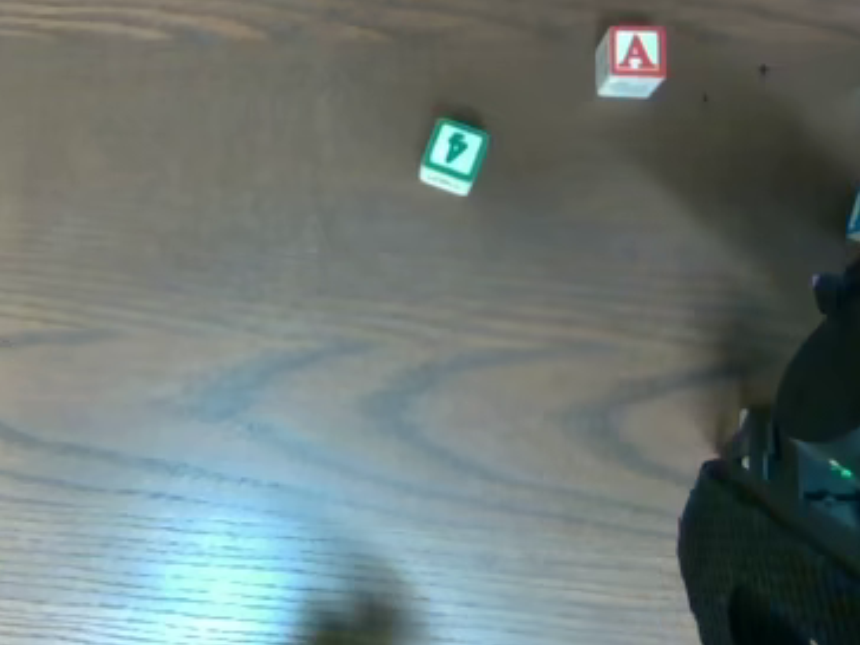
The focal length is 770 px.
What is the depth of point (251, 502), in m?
0.415
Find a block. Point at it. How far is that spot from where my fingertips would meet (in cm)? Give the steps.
Where the fingertips would meet: at (313, 496), depth ≈ 9.5 cm
Block: at (461, 142), depth ≈ 41.3 cm
Ahead = object depth − fingertip depth = 41.3 − 9.5 = 31.8 cm
Right of the fingertips ≈ 7.6 cm
Down from the fingertips ≈ -7.8 cm
Distance = √(ahead² + right² + down²) = √(31.8² + 7.6² + (-7.8)²) = 33.6 cm
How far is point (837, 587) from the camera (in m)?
0.067
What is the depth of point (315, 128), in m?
0.454
